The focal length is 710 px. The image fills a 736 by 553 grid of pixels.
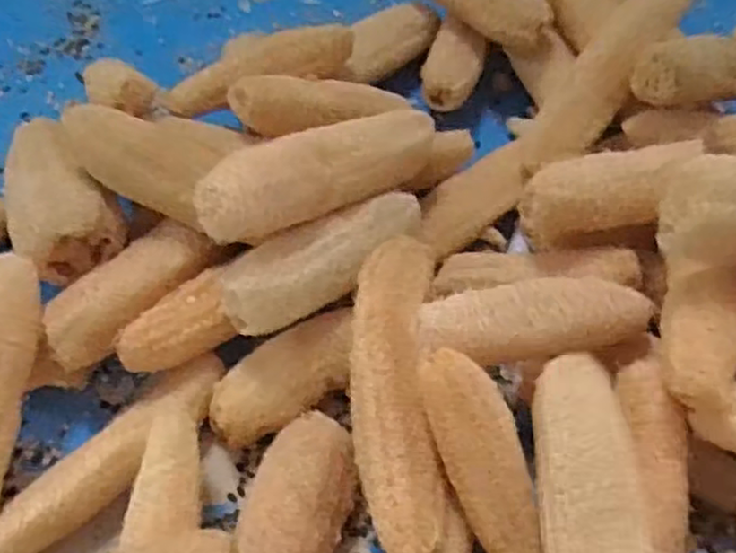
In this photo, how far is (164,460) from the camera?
57.0cm

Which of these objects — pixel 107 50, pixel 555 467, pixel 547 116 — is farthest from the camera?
pixel 107 50

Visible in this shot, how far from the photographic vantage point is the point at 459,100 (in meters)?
0.830

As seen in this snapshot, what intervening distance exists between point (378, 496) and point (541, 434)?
0.432 feet

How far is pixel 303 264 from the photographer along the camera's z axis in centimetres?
60.9

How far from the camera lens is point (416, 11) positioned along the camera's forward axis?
863mm

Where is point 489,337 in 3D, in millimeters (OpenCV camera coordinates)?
(95, 47, 553)

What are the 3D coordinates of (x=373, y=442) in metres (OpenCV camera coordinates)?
(0.004, 0.128, 0.548)

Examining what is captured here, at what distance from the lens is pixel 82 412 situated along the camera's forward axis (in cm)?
68.9

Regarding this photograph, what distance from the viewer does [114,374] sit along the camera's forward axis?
2.321ft

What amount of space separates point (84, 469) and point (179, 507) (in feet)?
0.317

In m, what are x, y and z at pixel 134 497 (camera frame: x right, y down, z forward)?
(-0.188, 0.179, 0.575)

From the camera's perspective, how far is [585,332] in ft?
1.906

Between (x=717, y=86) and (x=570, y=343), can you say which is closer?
(x=570, y=343)

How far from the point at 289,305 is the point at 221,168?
0.127 meters

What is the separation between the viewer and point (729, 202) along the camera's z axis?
51.4cm

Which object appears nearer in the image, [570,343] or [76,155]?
[570,343]

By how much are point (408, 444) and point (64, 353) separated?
31.0 cm

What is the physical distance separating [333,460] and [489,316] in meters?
0.171

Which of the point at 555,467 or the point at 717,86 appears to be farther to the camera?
the point at 717,86

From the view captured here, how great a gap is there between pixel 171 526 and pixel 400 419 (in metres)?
0.193

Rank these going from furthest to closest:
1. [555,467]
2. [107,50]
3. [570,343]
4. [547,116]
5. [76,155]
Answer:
1. [107,50]
2. [547,116]
3. [76,155]
4. [570,343]
5. [555,467]

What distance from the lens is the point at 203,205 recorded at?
0.566 metres
